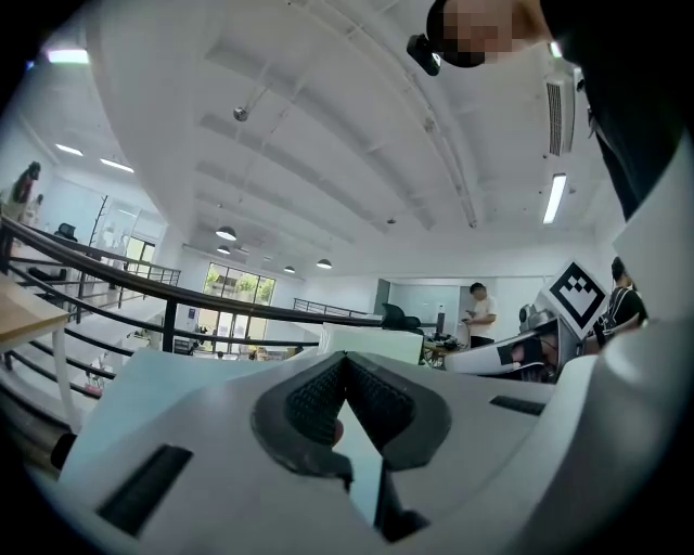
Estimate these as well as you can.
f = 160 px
<question>Which of the point at (230, 213) and the point at (234, 296) is at the greater distance from the camera? Return JSON.</question>
<answer>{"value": "point at (234, 296)"}</answer>
<question>what is distance of the point at (400, 183) to the camera
In feet, please. Return JSON.</question>
<answer>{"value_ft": 10.1}</answer>
<question>What's the distance to the point at (277, 208) from the camera position, in feet? Return JSON.</question>
<answer>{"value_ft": 15.1}</answer>
